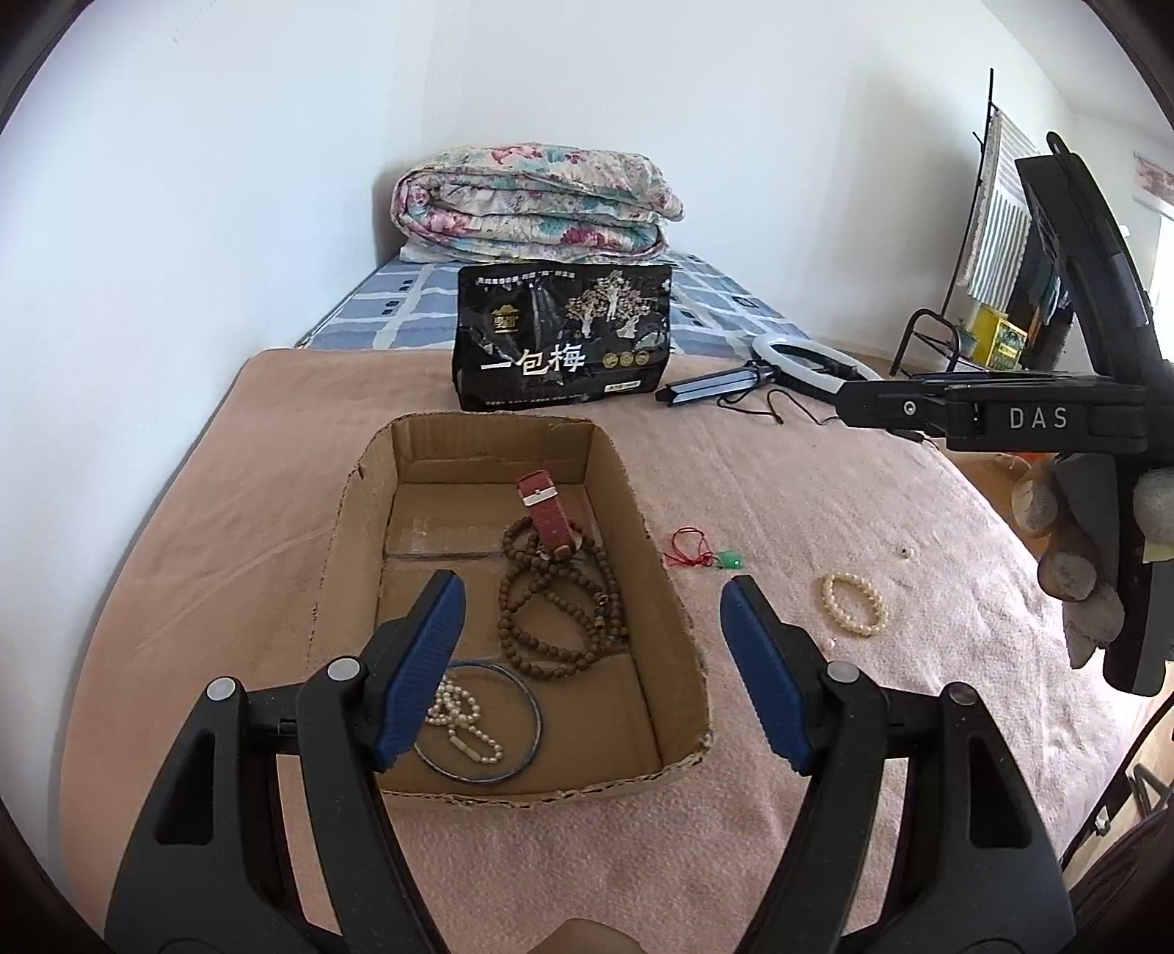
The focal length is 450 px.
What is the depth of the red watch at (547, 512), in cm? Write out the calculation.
Physical size ≈ 5.6 cm
Opposite edges: (529, 474), (568, 557)
Apparent size = sqrt((568 - 529)^2 + (557 - 474)^2) = 92 px
Depth = focal length * physical size / apparent size = 450 * 5.6 / 92 = 27.4 cm
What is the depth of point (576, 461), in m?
0.363
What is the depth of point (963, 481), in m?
0.481
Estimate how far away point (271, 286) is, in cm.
49.3
